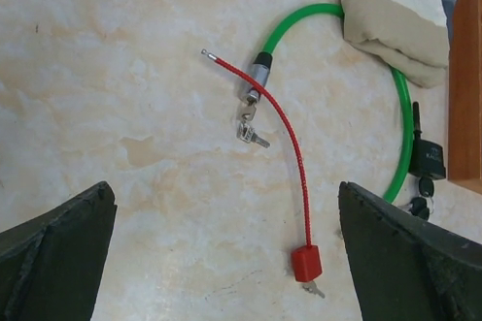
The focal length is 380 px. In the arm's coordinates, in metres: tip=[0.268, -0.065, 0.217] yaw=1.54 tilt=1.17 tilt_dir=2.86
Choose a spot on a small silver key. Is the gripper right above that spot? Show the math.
Small silver key: pixel (310, 286)
Going straight down, the gripper lands at: (110, 214)
Gap right in the picture: about 0.224 m
Gap up in the picture: about -0.073 m
Picture right, in the arm's axes = (cos(yaw), sin(yaw)) = (cos(1.54), sin(1.54)) = (0.031, 1.000)
Picture up, in the arm's axes = (-sin(yaw), cos(yaw)) = (-1.000, 0.031)
Move = gap right * picture right + gap up * picture up = 0.224 * (0.031, 1.000) + (-0.073) * (-1.000, 0.031) = (0.080, 0.222) m
Target = tip + move = (0.268, -0.065) + (0.080, 0.222) = (0.348, 0.157) m
Length of the move = sqrt(0.080^2 + 0.222^2) = 0.236 m
Lined up (within 0.02 m)? 0.236 >= 0.02, so no
